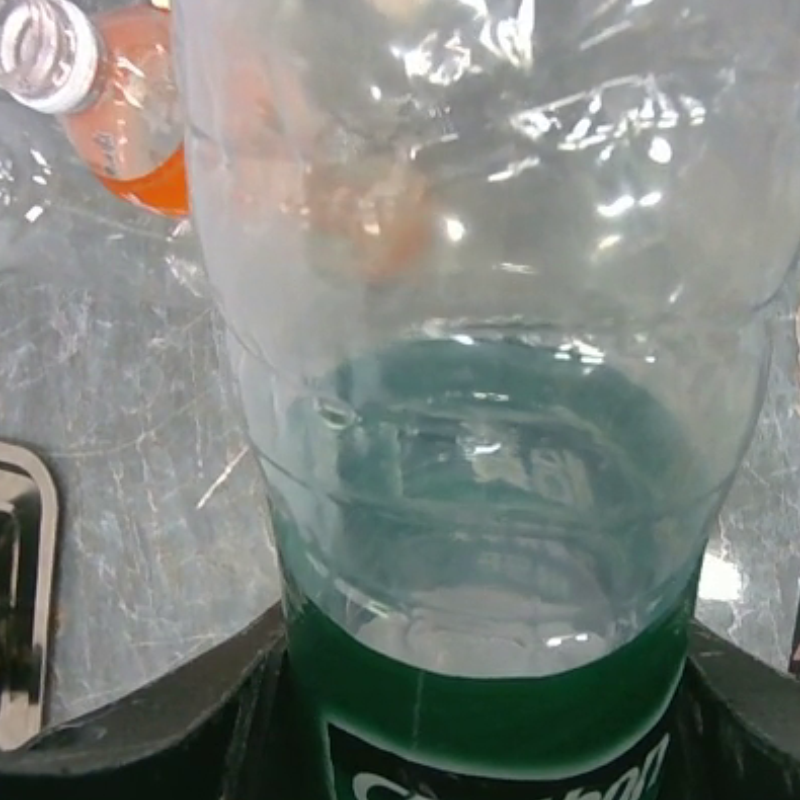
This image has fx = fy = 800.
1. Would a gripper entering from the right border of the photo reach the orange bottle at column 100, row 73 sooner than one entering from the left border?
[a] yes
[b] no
b
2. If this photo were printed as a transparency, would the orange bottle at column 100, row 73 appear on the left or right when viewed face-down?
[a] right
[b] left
a
